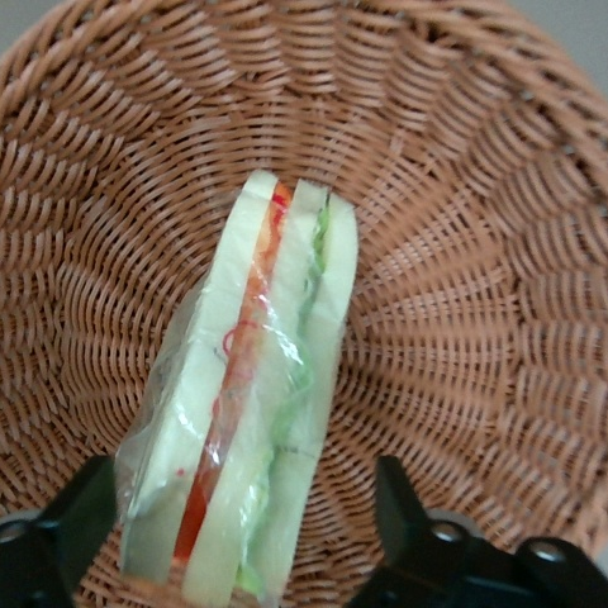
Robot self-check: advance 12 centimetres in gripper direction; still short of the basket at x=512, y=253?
nope
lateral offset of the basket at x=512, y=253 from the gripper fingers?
From here, 10.8 centimetres to the right.
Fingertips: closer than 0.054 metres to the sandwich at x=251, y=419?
yep
